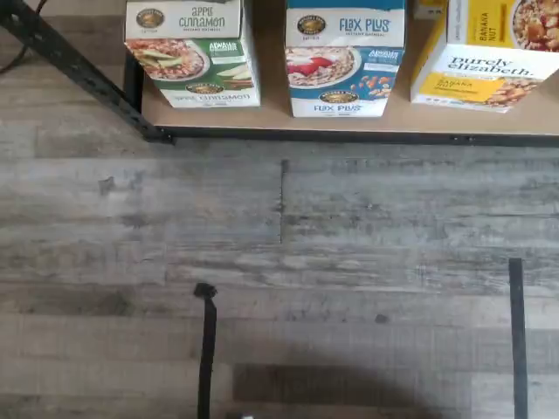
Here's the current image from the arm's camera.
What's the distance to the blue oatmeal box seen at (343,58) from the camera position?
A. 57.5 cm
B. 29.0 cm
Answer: A. 57.5 cm
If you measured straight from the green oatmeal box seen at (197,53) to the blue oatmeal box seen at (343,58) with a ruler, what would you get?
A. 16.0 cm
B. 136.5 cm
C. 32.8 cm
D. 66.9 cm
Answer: A. 16.0 cm
